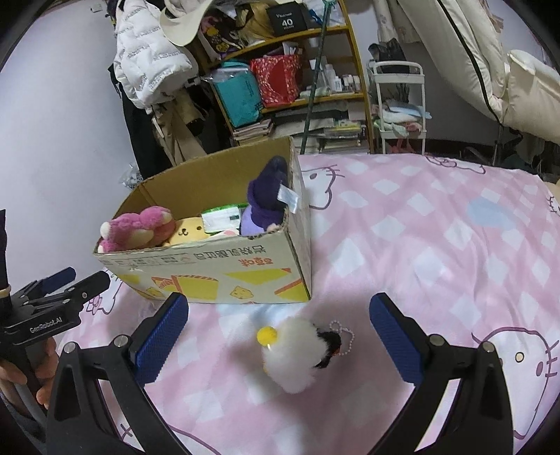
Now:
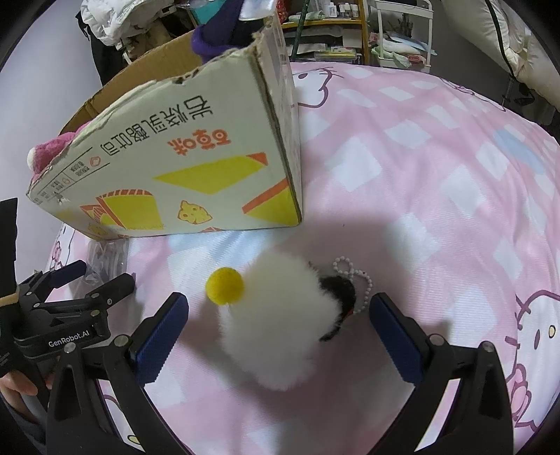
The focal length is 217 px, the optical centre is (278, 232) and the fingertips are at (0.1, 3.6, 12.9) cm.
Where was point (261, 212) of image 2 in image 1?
[285, 294]
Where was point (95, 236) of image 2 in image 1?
[149, 295]
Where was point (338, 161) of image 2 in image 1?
[335, 256]
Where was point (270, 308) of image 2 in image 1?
[289, 349]
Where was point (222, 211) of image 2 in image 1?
[261, 293]
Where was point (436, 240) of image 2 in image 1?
[402, 305]
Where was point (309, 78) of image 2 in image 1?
[318, 179]
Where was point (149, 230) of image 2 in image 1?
[204, 299]
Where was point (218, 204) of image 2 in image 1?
[259, 289]
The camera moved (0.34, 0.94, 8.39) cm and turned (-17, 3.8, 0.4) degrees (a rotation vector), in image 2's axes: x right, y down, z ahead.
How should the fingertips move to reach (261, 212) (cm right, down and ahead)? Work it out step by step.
Match in image 1: (285, 294)
Lens distortion: too large to triangulate
Depth ≈ 12.5 cm
Right of the camera = (x − centre x) × depth ÷ focal length = (261 − 278) × 12.5 ÷ 217 = -1.0 cm
Down from the camera = (y − centre y) × depth ÷ focal length = (212 − 232) × 12.5 ÷ 217 = -1.2 cm
From the fingertips = (right, down, depth) − fingertips = (-1.0, -1.2, 12.5) − (0.1, 3.6, 12.9) = (-1.1, -4.8, -0.4) cm
Would closing now pinch that exact spot? no
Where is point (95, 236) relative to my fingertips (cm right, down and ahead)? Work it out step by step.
Match in image 1: (149, 295)
Lens distortion: too large to triangulate
Depth ≈ 17.1 cm
Right of the camera ≈ -19.8 cm
Down from the camera ≈ 0.4 cm
From the fingertips = (right, down, depth) − fingertips = (-19.8, 0.4, 17.1) − (0.1, 3.6, 12.9) = (-19.9, -3.2, 4.2) cm
Would closing now pinch that exact spot? no
